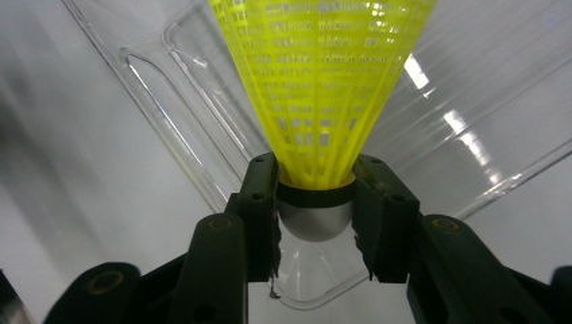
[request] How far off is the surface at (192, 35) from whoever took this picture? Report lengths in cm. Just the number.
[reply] 17.2
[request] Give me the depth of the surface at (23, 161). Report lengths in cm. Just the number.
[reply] 19.2
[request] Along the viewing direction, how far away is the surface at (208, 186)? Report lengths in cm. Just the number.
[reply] 18.0
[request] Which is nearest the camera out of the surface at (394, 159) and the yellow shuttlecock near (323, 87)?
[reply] yellow shuttlecock near (323, 87)
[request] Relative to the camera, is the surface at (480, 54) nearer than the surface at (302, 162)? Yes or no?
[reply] No.
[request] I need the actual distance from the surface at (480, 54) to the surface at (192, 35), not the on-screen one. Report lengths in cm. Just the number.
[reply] 16.1
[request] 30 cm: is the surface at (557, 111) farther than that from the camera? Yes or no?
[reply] No.
